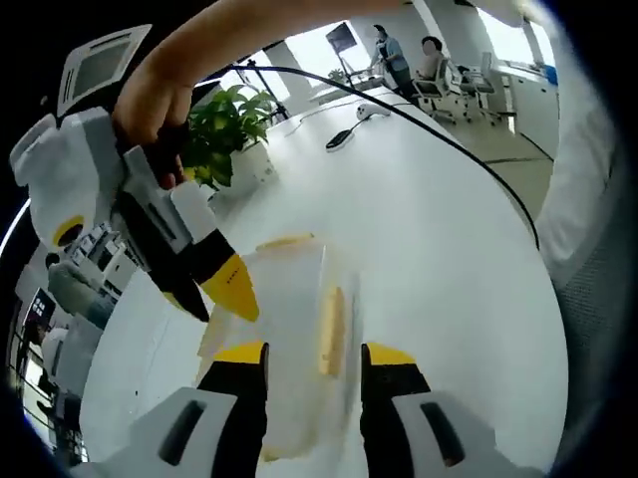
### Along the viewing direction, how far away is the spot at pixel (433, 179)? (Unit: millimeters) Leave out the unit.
278

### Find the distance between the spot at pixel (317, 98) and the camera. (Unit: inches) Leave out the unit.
114.3

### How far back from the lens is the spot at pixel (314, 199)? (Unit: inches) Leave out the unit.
14.9

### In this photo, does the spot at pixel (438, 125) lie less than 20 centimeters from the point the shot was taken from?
No

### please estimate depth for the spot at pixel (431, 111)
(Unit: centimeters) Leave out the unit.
208.2

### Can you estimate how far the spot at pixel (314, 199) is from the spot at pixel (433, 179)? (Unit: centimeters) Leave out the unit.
21.1

